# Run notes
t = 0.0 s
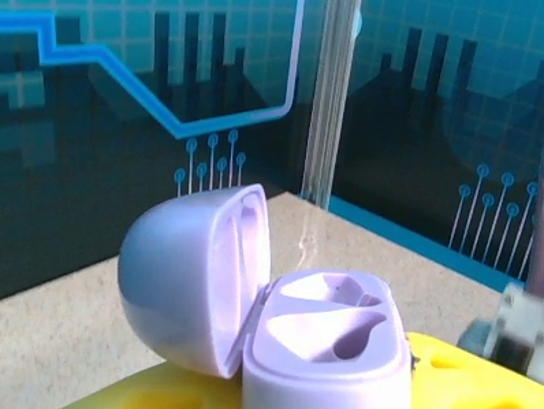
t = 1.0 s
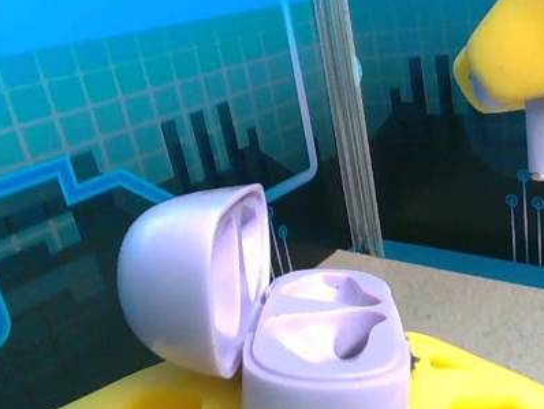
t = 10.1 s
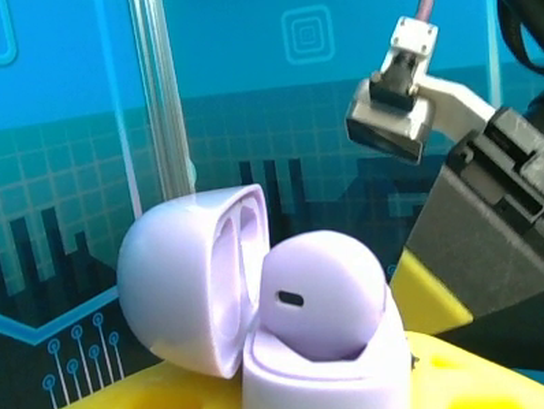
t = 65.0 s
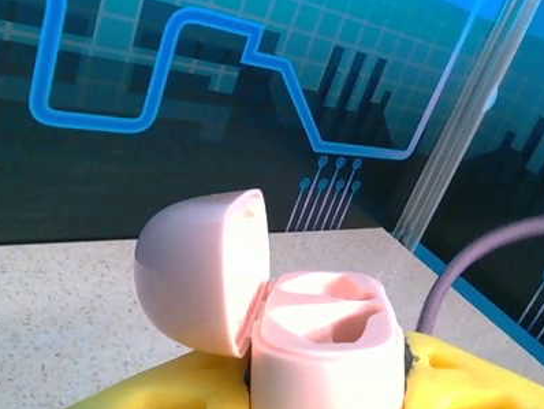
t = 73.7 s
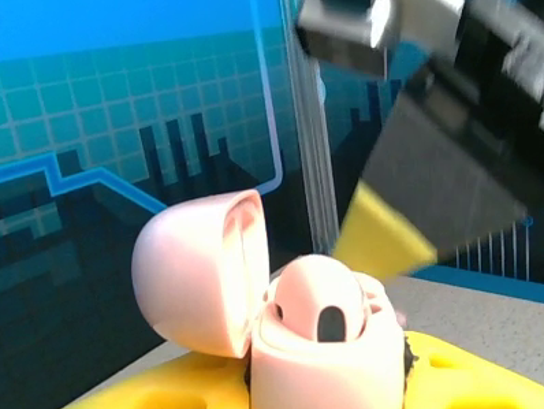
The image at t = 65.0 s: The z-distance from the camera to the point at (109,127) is 59.3 cm.
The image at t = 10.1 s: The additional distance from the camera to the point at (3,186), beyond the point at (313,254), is 58.5 cm.
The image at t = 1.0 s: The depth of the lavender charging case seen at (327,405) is 5.4 cm.
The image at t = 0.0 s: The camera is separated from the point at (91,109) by 59.0 cm.
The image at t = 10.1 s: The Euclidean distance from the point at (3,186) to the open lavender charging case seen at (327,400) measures 67.6 cm.
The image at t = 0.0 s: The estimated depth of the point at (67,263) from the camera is 64.2 cm.
